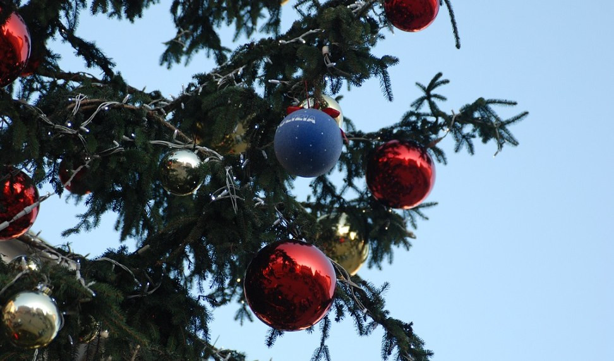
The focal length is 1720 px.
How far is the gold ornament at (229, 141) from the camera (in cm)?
1265.6
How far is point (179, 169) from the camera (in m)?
10.21
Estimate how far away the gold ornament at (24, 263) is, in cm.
923.4
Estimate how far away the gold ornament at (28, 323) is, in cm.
759.0
